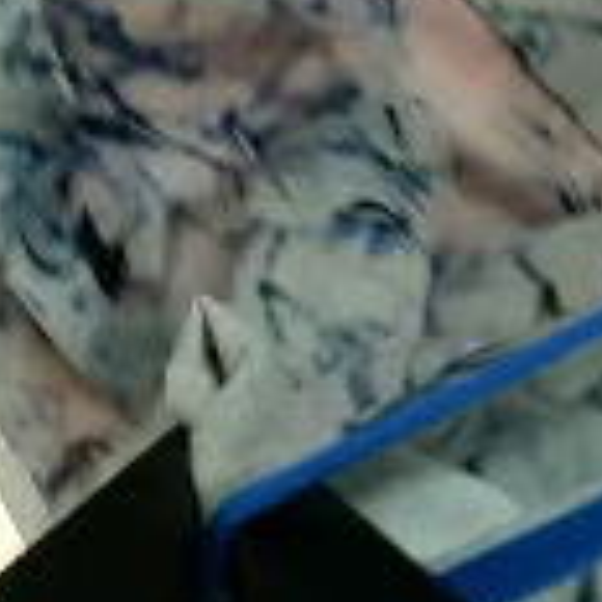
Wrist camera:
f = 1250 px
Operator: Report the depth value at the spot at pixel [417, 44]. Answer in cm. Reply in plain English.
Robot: In this image, the depth of the spot at pixel [417, 44] is roughly 39.1cm.
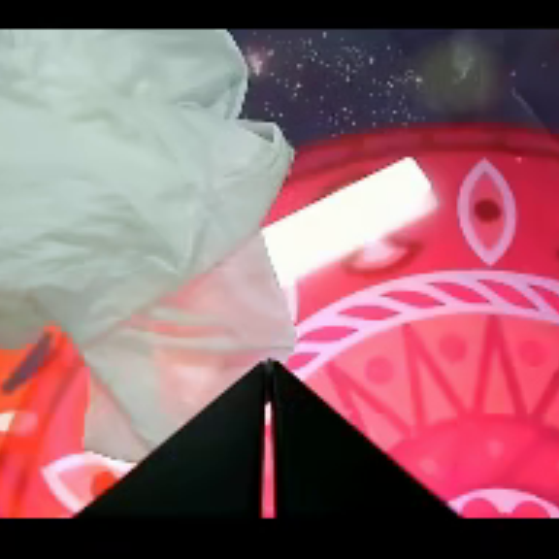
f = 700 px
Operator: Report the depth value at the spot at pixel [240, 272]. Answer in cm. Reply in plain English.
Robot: In this image, the depth of the spot at pixel [240, 272] is roughly 61.0cm.
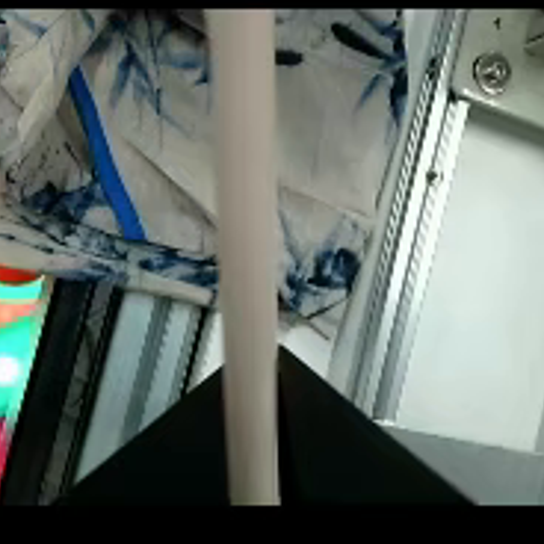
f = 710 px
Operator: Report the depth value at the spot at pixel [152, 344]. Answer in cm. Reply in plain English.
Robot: In this image, the depth of the spot at pixel [152, 344] is roughly 31.4cm.
